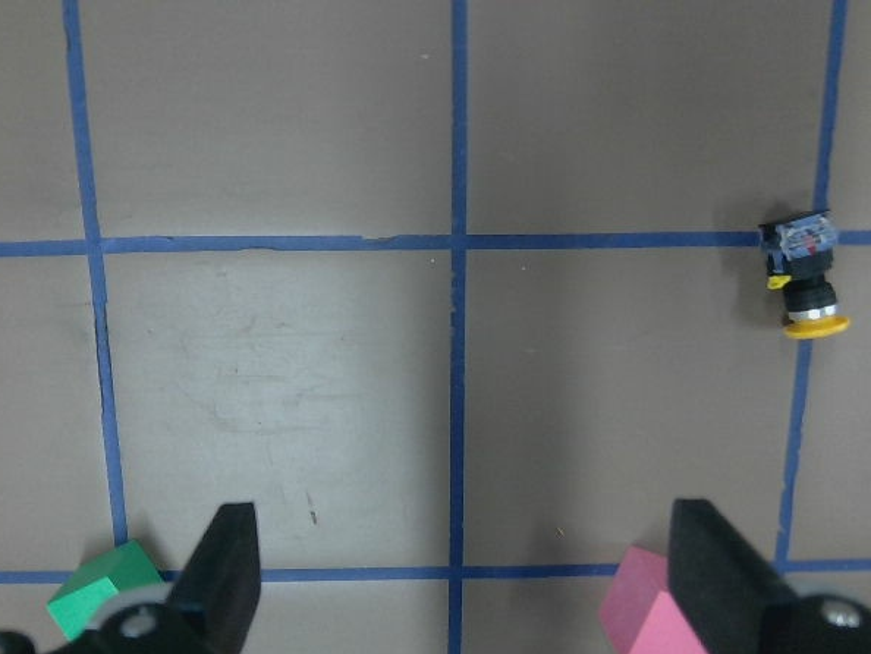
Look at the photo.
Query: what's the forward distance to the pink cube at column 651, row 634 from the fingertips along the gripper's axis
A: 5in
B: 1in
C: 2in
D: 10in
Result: D: 10in
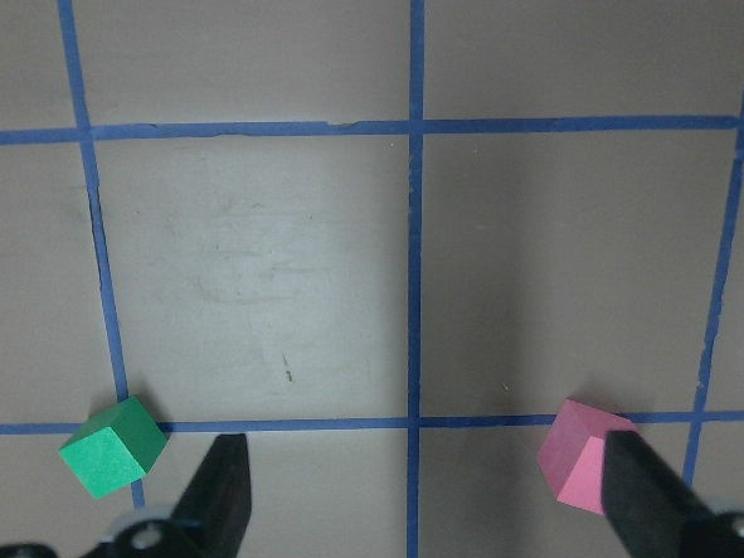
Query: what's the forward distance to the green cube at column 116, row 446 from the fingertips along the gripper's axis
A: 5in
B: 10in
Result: B: 10in
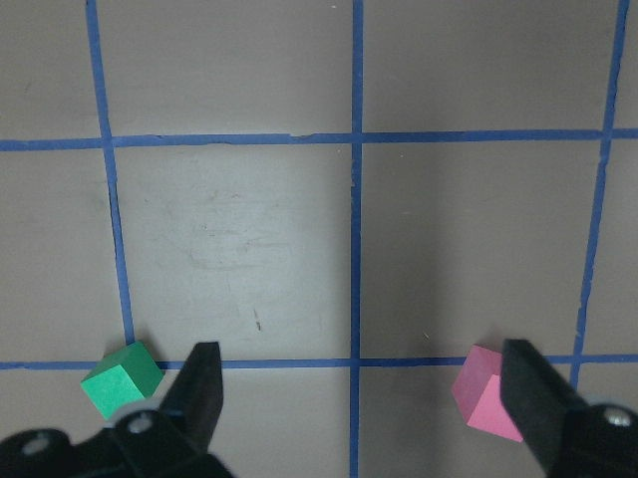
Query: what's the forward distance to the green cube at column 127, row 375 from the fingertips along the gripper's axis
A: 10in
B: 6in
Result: A: 10in
